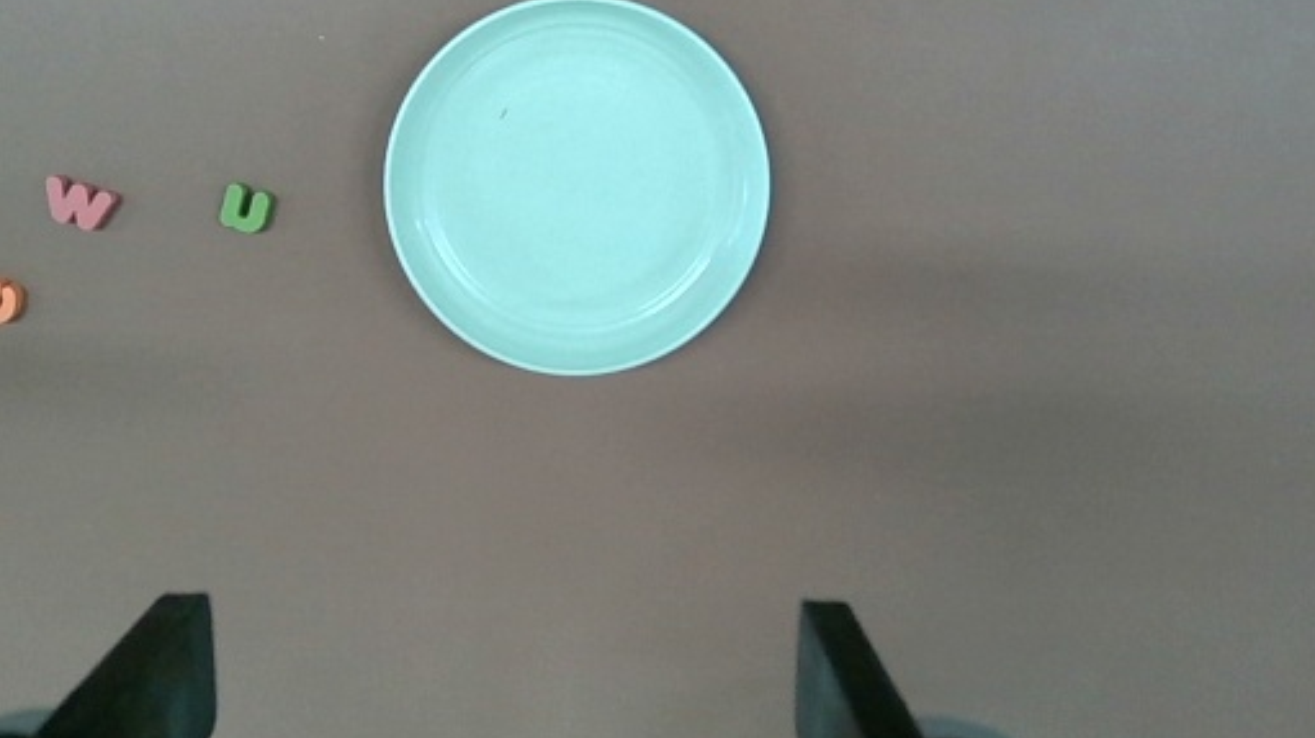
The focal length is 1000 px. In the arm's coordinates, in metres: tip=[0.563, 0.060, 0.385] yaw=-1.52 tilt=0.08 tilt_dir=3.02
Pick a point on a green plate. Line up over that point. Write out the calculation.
Green plate: pixel (575, 181)
Where the gripper would land: (562, 232)
Error right in the picture ≈ 0.007 m
Error up in the picture ≈ 0.028 m
Picture right, in the arm's axes = (cos(yaw), sin(yaw)) = (cos(-1.52), sin(-1.52)) = (0.051, -0.999)
Picture up, in the arm's axes = (-sin(yaw), cos(yaw)) = (0.999, 0.051)
Move = error right × picture right + error up × picture up = 0.007 × (0.051, -0.999) + 0.028 × (0.999, 0.051) = (0.028, -0.006) m
Target = tip + move = (0.563, 0.060) + (0.028, -0.006) = (0.591, 0.054) m
Distance to move = √(0.028² + (-0.006)²) = 0.029 m
Lined up to begin with (within 0.02 m)? 0.029 ≥ 0.02, so no
